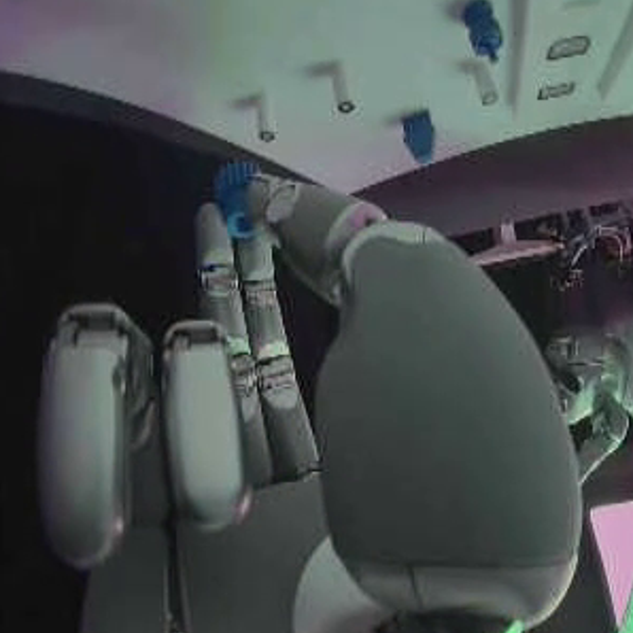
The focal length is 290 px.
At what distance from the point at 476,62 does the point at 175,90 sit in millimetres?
149

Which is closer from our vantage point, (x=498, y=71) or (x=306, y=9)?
(x=306, y=9)

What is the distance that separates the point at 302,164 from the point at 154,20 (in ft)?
0.459

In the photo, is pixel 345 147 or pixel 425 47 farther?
pixel 345 147

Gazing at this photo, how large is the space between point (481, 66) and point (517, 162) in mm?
168

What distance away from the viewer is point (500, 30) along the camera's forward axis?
7.9 cm

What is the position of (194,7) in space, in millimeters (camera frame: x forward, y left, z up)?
(71, 43, 85)

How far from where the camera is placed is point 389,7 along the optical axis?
0.272ft

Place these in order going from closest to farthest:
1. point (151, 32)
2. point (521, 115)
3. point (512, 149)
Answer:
point (151, 32) → point (521, 115) → point (512, 149)

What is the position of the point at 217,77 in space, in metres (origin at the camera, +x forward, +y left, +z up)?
(0.106, 0.044, 0.085)

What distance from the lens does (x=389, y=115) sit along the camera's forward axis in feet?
0.513

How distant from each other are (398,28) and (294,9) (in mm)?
45

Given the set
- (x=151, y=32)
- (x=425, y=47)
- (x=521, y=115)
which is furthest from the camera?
(x=521, y=115)

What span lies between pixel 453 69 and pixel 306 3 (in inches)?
3.33

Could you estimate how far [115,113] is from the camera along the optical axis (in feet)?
0.341

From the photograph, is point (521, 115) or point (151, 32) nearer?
point (151, 32)

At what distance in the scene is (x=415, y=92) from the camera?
0.445 ft

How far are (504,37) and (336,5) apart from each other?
8.1 cm

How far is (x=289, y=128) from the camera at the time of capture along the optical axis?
0.156 meters

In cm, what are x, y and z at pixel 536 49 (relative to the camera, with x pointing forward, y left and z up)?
(8.7, -10.3, 10.1)

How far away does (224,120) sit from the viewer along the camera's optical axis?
13.5 cm

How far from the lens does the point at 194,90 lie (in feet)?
0.357

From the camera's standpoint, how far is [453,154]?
0.212 metres
